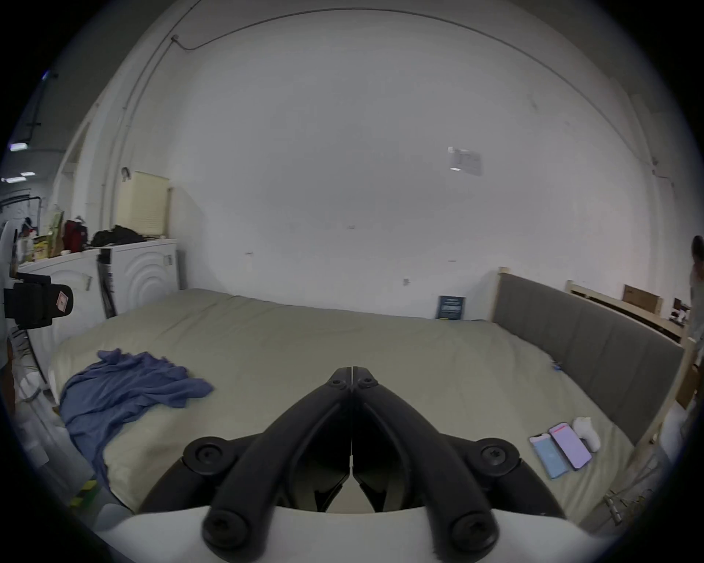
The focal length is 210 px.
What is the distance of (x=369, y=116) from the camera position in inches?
39.79

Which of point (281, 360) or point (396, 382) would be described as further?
point (281, 360)

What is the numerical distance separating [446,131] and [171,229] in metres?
2.133

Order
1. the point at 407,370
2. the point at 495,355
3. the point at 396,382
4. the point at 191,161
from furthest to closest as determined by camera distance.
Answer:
1. the point at 191,161
2. the point at 495,355
3. the point at 407,370
4. the point at 396,382

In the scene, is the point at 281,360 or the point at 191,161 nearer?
the point at 281,360

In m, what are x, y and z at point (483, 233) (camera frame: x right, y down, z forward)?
(0.803, -0.296, 1.095)

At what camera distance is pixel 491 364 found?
613 mm

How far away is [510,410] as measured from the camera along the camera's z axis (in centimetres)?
38.8

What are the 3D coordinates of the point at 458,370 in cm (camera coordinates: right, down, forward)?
(35.8, 29.7, 60.0)

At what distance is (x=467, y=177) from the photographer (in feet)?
3.415

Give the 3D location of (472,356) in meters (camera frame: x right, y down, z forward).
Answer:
(0.457, 0.286, 0.677)

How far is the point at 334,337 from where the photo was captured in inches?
31.85

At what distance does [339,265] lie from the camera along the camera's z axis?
1.196 metres

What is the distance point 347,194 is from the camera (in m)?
1.118

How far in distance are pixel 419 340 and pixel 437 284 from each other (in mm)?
478

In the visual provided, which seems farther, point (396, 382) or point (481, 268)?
point (481, 268)

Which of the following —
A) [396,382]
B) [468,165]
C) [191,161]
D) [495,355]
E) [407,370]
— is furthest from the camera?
[191,161]

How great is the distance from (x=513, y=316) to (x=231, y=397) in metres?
1.232

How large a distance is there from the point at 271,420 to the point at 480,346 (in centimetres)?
81.6

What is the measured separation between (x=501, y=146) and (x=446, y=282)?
40.61 inches

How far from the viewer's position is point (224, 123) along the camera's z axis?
105.2cm

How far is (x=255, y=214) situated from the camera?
46.21 inches

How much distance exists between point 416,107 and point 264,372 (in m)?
1.583
